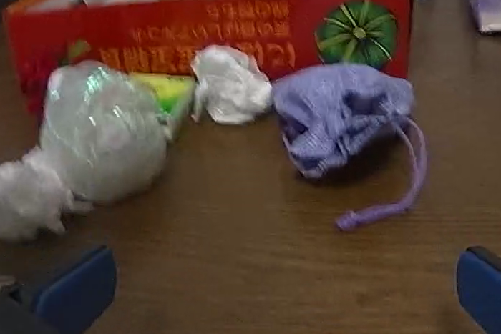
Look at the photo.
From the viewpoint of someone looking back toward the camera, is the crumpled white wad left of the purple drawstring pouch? No.
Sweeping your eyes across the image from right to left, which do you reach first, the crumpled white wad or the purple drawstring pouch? The purple drawstring pouch.
